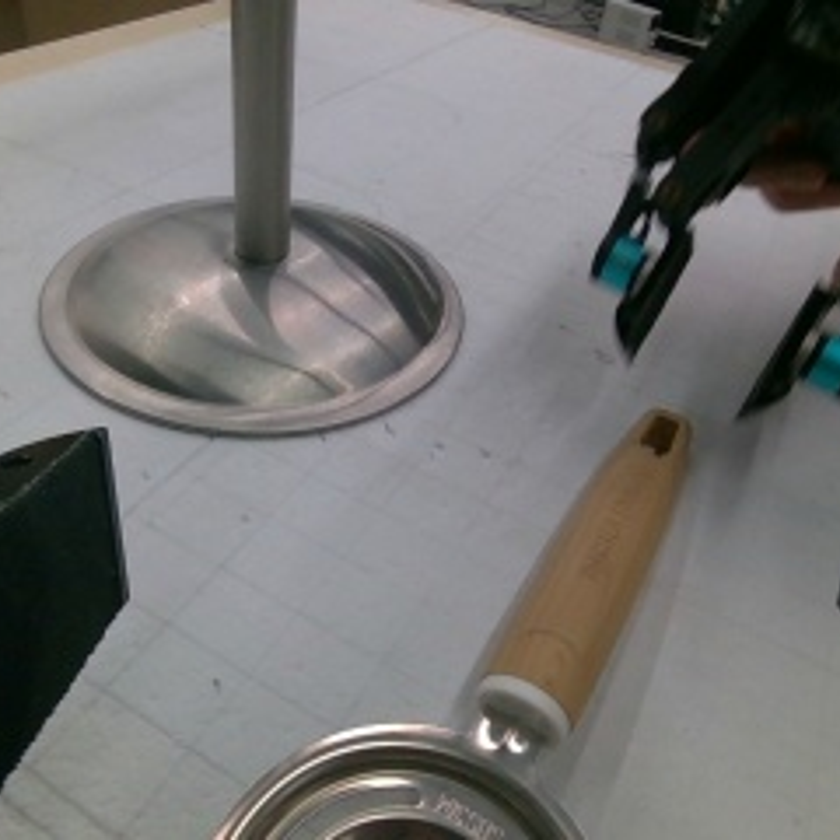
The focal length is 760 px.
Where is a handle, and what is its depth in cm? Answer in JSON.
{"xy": [558, 642], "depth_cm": 16.1}
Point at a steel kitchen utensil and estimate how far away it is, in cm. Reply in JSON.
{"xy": [425, 782], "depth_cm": 14.7}
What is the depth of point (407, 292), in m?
0.290
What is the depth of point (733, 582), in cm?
20.7
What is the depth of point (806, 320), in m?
0.204
